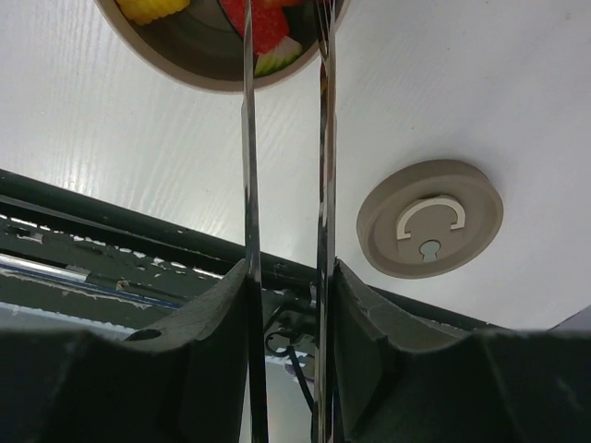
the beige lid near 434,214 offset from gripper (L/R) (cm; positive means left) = -11
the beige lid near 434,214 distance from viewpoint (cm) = 28
